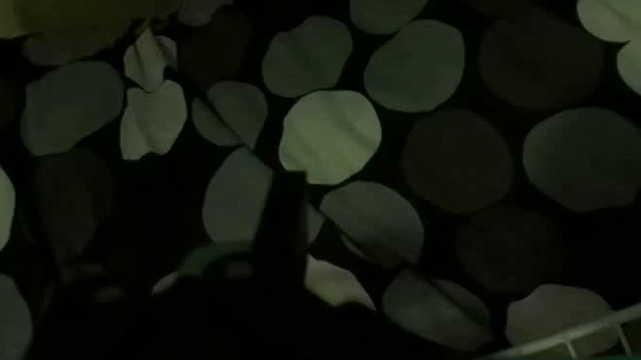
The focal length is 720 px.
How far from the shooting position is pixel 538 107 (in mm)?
501

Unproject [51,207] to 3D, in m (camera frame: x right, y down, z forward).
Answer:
(-0.238, 0.023, 0.660)

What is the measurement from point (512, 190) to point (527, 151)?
1.20 inches

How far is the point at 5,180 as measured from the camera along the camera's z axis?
2.235 feet

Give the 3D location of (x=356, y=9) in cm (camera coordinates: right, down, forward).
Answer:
(3.0, -14.2, 58.9)

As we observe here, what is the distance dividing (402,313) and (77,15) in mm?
1000

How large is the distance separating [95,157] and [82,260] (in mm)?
95

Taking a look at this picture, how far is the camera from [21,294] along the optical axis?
647 millimetres

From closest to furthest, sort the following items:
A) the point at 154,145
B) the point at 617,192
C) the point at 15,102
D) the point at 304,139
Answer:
the point at 617,192, the point at 304,139, the point at 154,145, the point at 15,102

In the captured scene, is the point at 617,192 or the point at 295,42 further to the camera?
the point at 295,42

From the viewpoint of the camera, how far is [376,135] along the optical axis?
1.782 ft

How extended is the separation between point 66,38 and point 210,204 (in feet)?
1.09

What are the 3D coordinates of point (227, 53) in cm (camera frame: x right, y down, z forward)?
(-8.4, -11.5, 64.9)

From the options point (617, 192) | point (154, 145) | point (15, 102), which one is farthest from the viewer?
point (15, 102)

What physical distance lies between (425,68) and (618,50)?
5.45 inches

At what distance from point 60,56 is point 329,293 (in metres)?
0.41

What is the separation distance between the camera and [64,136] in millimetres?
690

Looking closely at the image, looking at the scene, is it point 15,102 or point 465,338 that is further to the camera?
point 15,102

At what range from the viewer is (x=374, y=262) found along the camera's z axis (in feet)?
1.79

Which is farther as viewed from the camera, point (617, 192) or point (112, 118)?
point (112, 118)

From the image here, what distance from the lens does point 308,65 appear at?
593mm

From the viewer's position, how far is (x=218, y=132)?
0.60 meters

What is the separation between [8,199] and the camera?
67.4 cm
